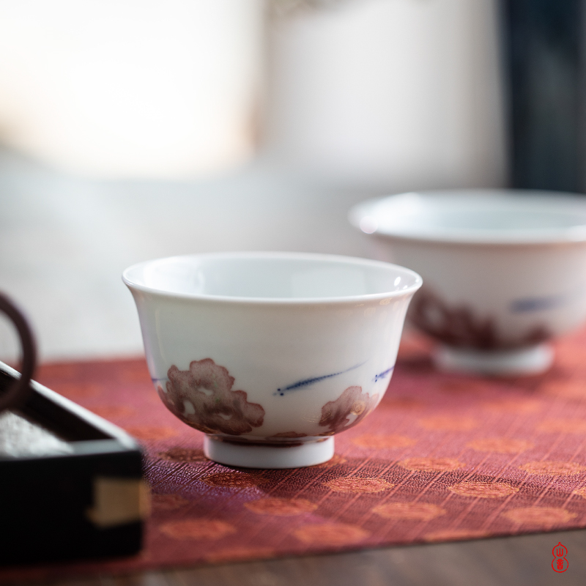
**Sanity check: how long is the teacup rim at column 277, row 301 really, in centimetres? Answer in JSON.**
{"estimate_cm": 7.3}

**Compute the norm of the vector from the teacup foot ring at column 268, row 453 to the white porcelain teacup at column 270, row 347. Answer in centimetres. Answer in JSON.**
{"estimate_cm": 3.5}

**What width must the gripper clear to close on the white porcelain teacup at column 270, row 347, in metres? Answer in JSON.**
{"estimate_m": 0.062}

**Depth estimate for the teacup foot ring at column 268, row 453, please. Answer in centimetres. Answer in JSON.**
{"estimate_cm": 32.7}

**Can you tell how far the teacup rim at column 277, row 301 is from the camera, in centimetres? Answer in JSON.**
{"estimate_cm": 30.1}

